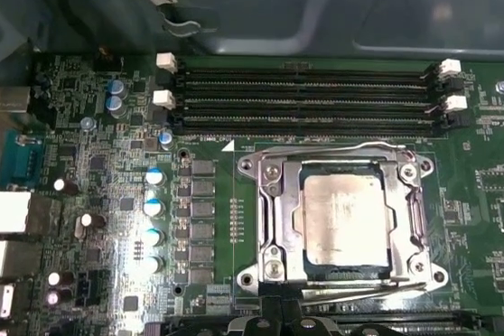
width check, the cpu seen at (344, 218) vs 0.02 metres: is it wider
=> Yes.
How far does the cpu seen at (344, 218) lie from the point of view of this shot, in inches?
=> Around 6.8 inches.
